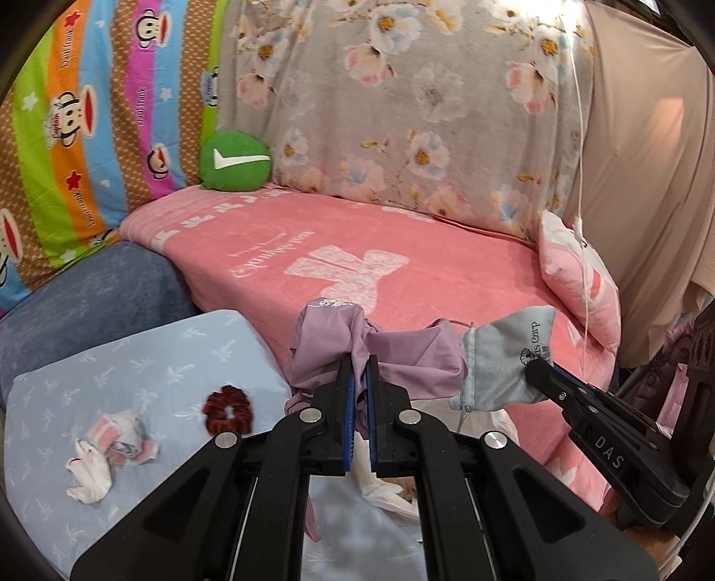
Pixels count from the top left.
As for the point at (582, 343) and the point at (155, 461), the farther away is the point at (582, 343).
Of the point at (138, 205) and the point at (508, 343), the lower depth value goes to the point at (508, 343).
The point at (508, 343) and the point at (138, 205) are 47.8 inches apart.
